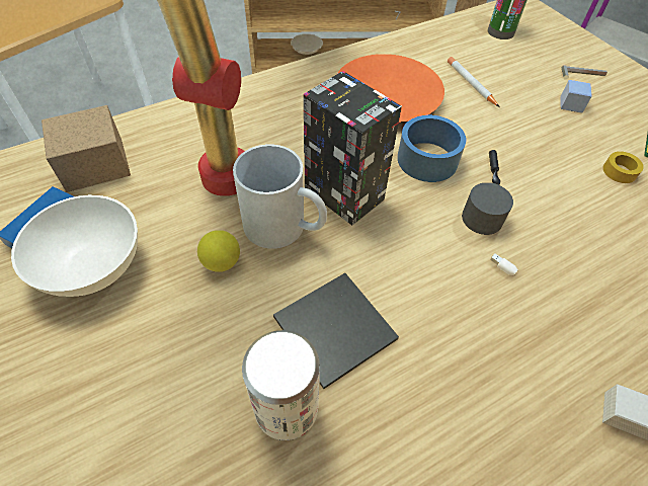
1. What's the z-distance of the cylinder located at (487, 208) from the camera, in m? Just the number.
0.618
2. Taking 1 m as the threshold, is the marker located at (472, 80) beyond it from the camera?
no
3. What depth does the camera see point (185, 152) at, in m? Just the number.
0.726
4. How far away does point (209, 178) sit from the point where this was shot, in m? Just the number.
0.651
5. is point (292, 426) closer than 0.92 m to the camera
yes
